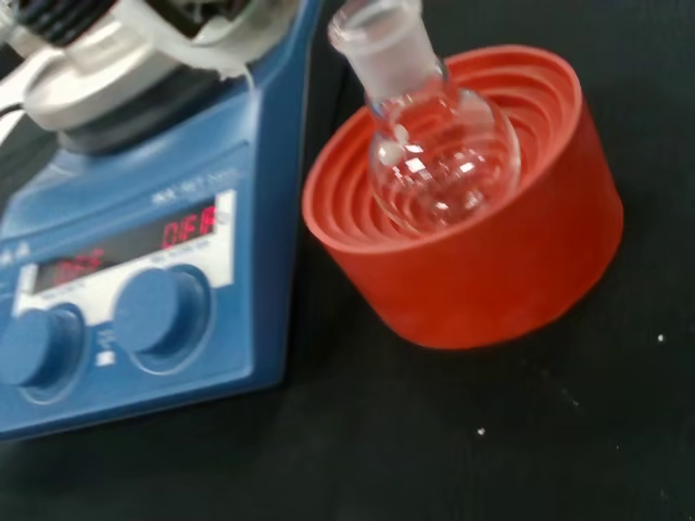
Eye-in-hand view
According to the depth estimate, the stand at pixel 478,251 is 180 millimeters from the camera.
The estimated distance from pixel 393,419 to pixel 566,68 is 118 millimeters.
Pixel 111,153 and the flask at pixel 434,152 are 172 millimeters apart.
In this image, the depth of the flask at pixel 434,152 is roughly 200 millimeters.
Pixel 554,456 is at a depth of 172 millimeters.
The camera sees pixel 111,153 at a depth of 305 millimeters.
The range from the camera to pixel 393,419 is 203 millimeters.
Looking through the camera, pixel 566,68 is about 199 millimeters away.
